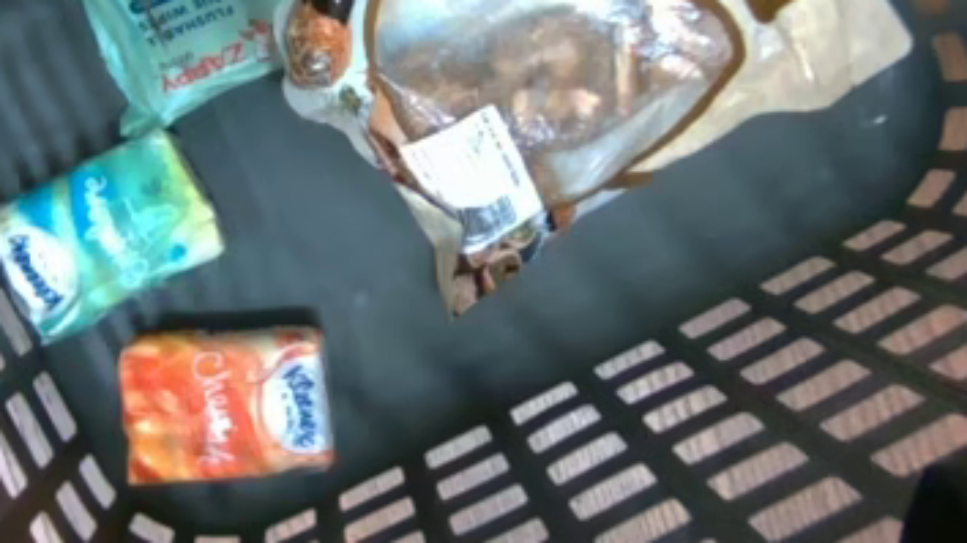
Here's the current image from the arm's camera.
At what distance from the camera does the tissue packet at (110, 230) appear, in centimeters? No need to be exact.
31 cm
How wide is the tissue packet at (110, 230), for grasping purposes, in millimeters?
48 mm
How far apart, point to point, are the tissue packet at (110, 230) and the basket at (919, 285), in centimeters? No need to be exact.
28 cm
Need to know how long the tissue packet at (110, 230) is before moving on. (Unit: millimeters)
74 mm
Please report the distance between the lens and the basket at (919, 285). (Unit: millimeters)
295 mm
